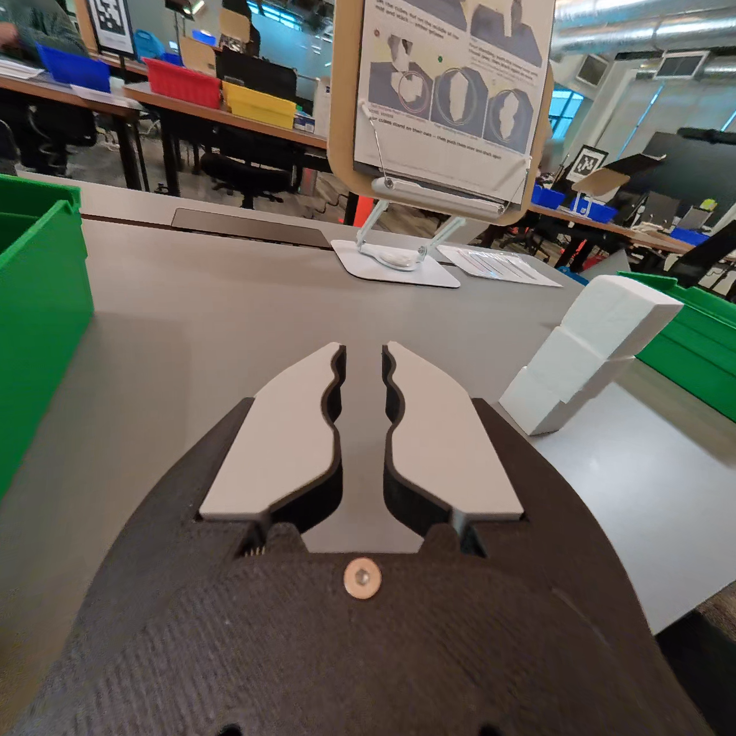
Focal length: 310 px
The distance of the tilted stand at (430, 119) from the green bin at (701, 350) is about fifty centimetres.
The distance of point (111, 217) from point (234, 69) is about two hundred twenty-two centimetres.
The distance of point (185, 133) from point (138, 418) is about one hundred eighty-one centimetres.
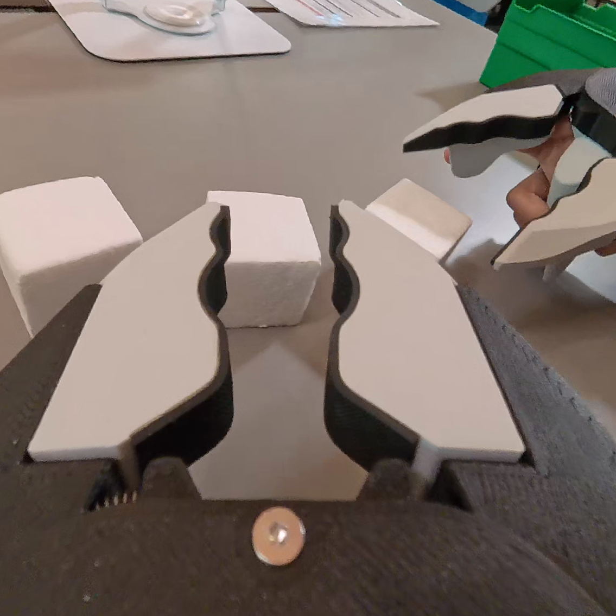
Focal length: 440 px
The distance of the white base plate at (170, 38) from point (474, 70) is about forty-one centimetres.
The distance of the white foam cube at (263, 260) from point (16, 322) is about twelve centimetres.
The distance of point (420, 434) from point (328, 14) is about sixty-six centimetres.
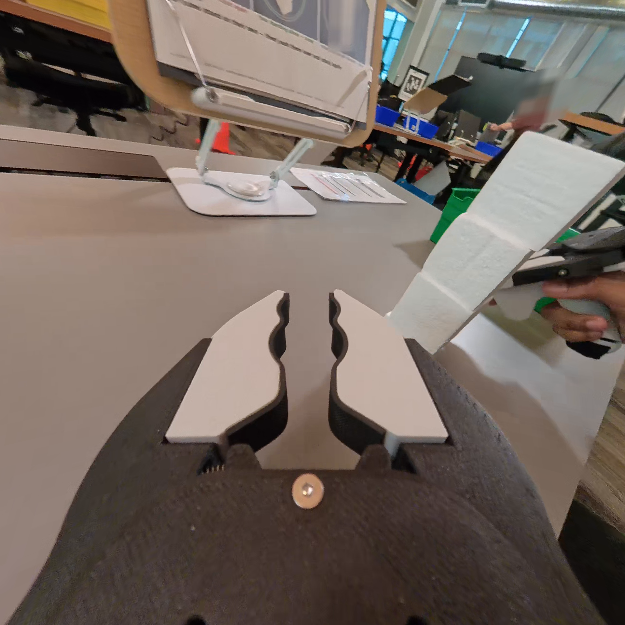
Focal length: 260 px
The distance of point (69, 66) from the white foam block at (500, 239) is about two hundred one centimetres.
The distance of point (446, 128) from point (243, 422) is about four hundred fifty-nine centimetres.
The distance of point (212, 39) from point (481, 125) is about six hundred forty-six centimetres.
